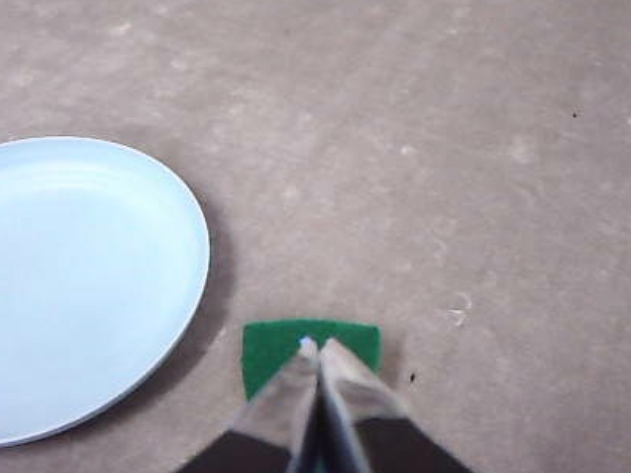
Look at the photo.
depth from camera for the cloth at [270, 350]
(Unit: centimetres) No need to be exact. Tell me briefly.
34 cm from the camera.
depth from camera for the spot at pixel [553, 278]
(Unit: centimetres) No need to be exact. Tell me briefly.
40 cm from the camera.
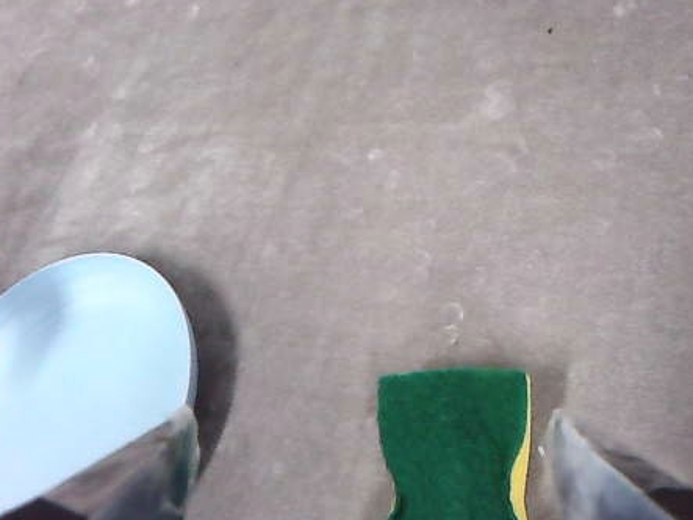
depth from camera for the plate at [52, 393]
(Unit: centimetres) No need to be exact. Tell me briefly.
44 cm from the camera.
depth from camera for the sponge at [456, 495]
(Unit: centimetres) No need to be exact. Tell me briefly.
28 cm from the camera.
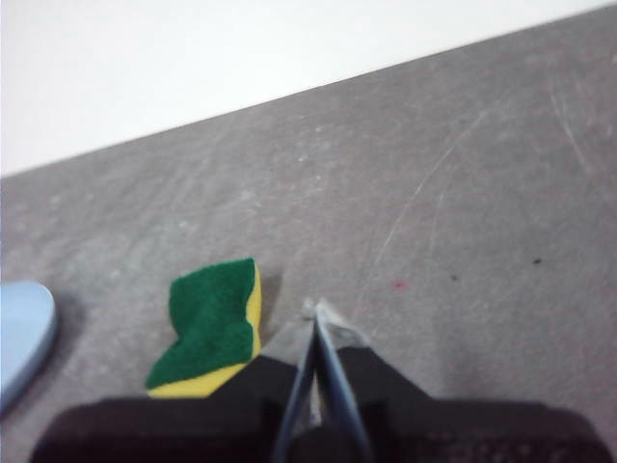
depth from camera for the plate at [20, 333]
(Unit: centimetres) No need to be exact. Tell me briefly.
38 cm from the camera.
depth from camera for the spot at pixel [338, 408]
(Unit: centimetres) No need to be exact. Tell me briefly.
9 cm from the camera.
